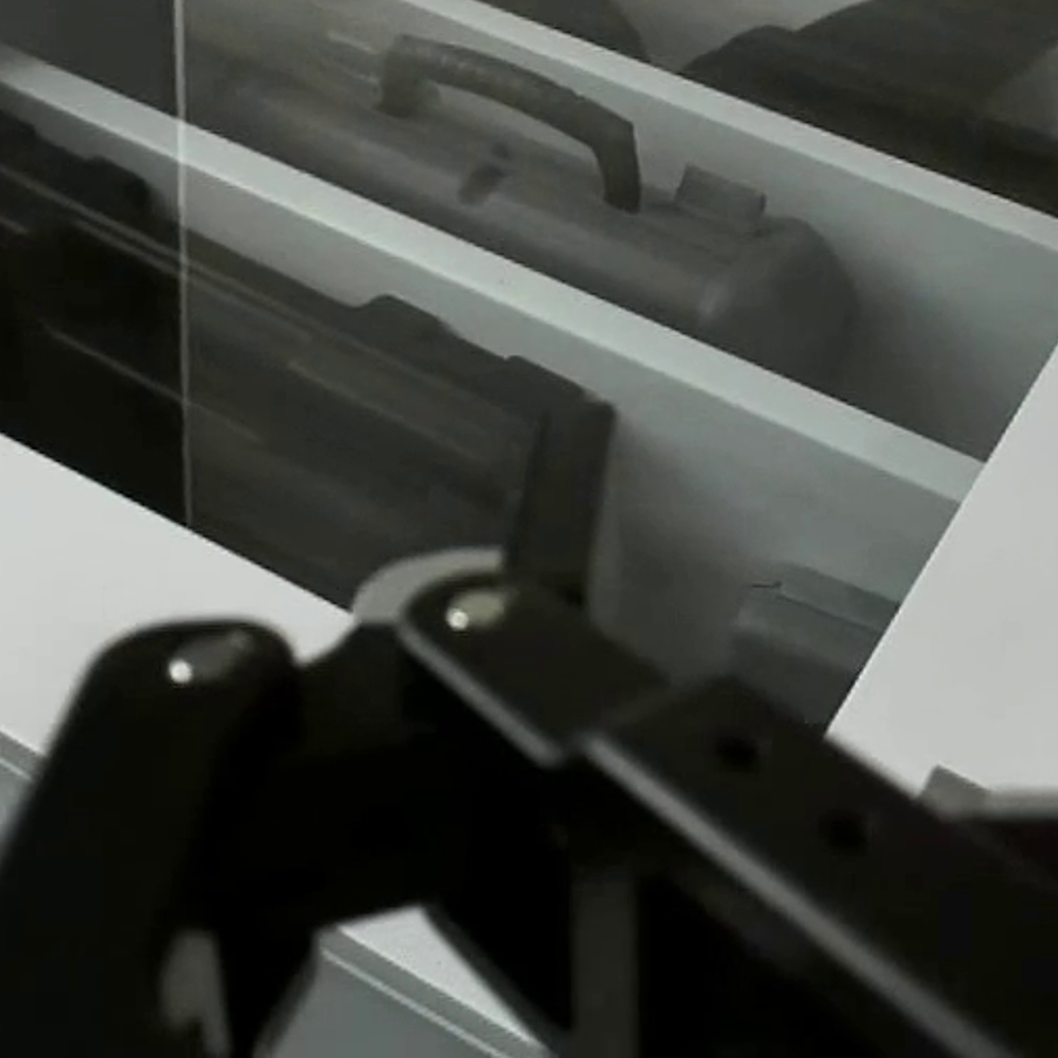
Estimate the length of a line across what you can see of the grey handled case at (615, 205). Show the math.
Real size ~ 32.4 cm
Endpoints: (279, 61), (855, 309)
Size in the image = sqrt((855 - 279)**2 + (309 - 61)**2) = 627 px
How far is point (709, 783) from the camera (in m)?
0.089
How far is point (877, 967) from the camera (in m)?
0.074
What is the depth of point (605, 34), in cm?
92.1
